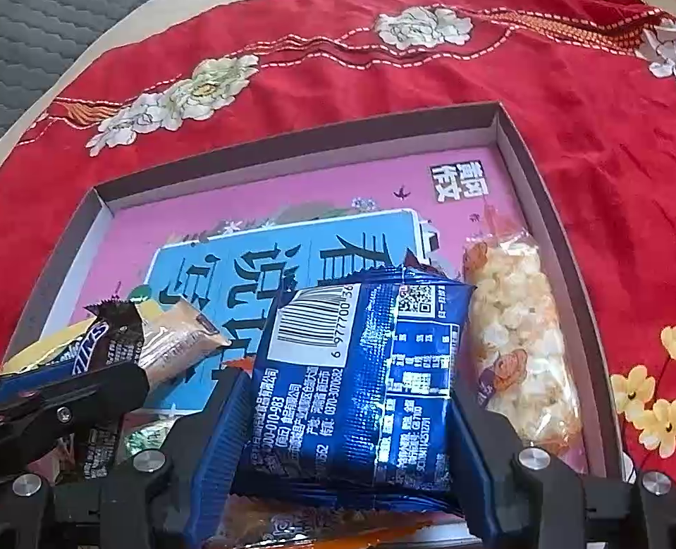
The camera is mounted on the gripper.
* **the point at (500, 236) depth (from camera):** 14.9 cm
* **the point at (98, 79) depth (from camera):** 51.4 cm
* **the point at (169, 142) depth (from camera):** 35.6 cm
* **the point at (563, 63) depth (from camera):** 27.4 cm
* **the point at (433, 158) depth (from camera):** 25.6 cm
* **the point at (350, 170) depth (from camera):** 26.7 cm
